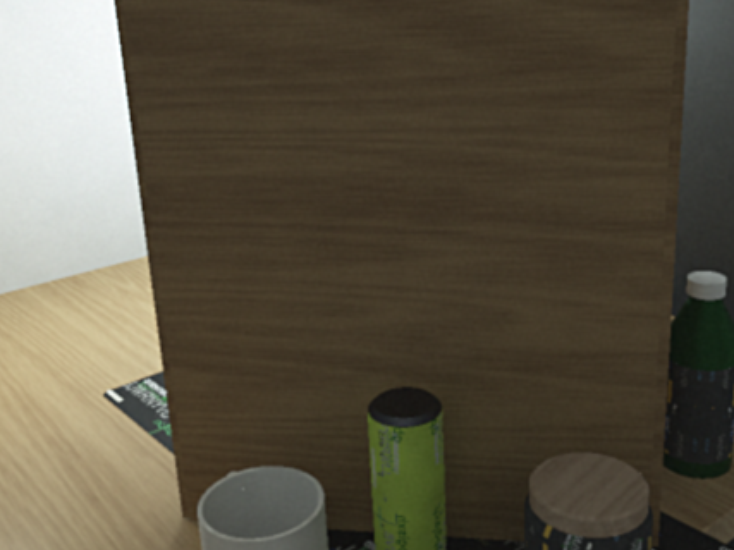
How far is the bottle at pixel x=702, y=382 from me, looking through this camera?
Answer: 748 mm
Can you tell how far the can at pixel x=408, y=480 is from the camera?
Answer: 649 mm
How far from the camera would you say the spot at x=310, y=370 is?
Answer: 696 mm
